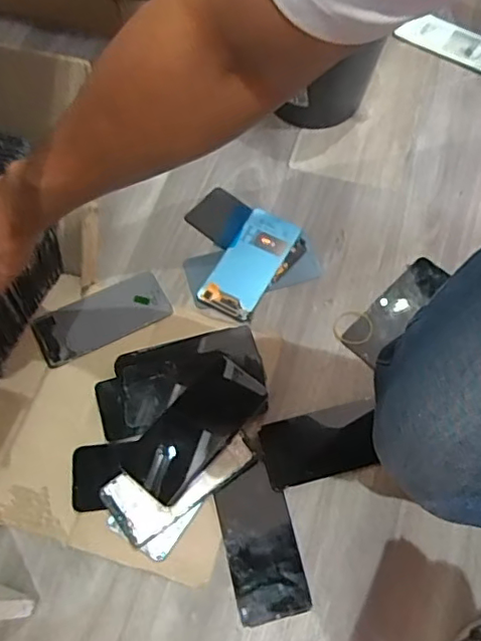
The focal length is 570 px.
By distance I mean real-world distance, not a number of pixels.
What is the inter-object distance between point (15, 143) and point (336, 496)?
1.636 feet

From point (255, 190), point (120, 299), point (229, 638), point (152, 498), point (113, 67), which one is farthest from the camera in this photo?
point (255, 190)

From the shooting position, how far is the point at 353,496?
0.585 metres

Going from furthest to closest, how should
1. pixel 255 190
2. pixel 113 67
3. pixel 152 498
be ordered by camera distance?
pixel 255 190 → pixel 152 498 → pixel 113 67

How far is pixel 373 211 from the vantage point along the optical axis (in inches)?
29.73

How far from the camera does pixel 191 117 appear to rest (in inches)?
14.17

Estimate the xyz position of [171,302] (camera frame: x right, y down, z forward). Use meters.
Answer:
(-0.083, -0.019, 0.697)

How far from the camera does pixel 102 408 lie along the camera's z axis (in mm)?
621

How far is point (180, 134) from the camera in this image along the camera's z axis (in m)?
0.372

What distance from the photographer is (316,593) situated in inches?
21.47

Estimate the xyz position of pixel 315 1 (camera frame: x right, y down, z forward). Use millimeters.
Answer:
(32, -137, 253)

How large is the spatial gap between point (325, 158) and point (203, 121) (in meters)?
0.472

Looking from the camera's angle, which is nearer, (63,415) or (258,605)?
(258,605)

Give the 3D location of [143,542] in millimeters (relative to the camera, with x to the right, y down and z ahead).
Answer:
(-97, 223, 564)

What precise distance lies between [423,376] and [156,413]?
0.337 m

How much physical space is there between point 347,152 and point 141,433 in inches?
18.73

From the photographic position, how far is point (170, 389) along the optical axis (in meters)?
0.634

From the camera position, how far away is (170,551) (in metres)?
0.560

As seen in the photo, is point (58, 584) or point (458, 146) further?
point (458, 146)

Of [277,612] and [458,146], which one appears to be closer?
[277,612]

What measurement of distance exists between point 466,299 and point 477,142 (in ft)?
1.707

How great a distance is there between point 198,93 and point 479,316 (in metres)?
0.218

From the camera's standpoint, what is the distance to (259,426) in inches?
24.55
